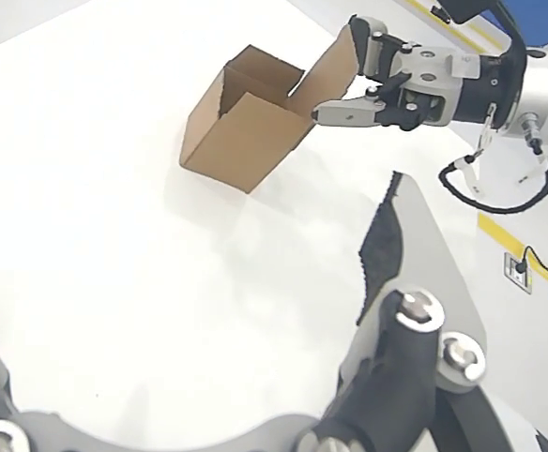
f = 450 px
[request] Is the spot at (x=102, y=433) nearer the camera than the spot at (x=72, y=212) is? Write 1 for yes and 0 for no.
[reply] 1
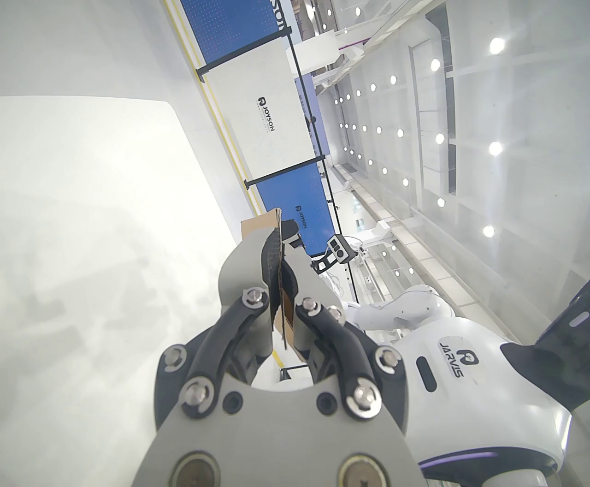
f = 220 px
[request] Is the spot at (x=219, y=26) nearer the camera than the spot at (x=345, y=217) is? Write 1 for yes and 0 for no.
[reply] 1
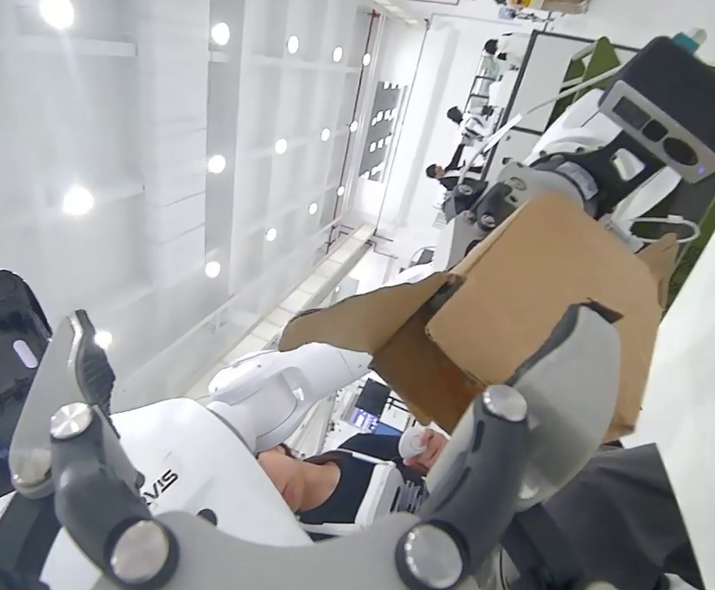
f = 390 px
[request] Is the spot at (x=227, y=190) nearer the camera than the spot at (x=160, y=209) is? Write 1 for yes and 0 for no.
[reply] 0
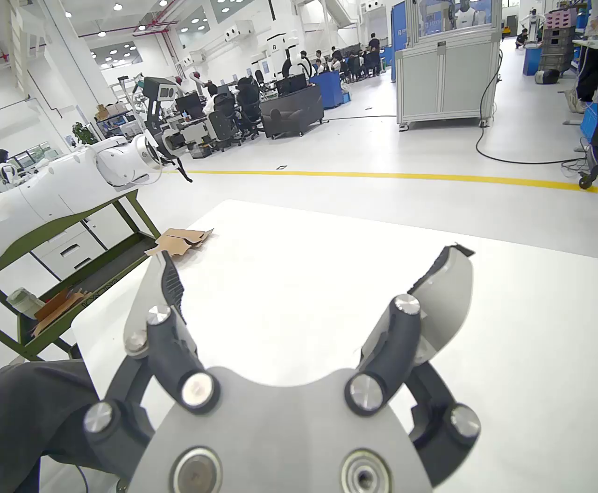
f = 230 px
[request] Is the spot at (x=168, y=180) nearer the camera than the green metal rack seen at (x=142, y=215) is? Write 1 for yes and 0 for no.
[reply] 0
